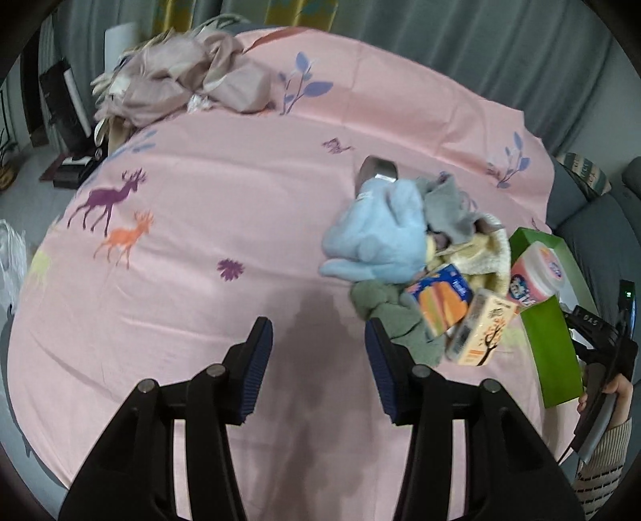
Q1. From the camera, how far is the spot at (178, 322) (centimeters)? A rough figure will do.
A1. 17 centimeters.

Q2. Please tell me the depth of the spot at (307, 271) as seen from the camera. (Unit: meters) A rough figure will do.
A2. It's about 0.23 meters away.

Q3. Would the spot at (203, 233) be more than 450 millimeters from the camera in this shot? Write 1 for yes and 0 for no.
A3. 0

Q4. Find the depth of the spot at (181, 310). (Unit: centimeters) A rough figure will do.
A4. It's roughly 17 centimeters from the lens.

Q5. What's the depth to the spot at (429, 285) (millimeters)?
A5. I'd say 204 millimeters.

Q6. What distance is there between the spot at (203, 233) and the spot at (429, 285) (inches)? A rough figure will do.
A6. Around 9 inches.

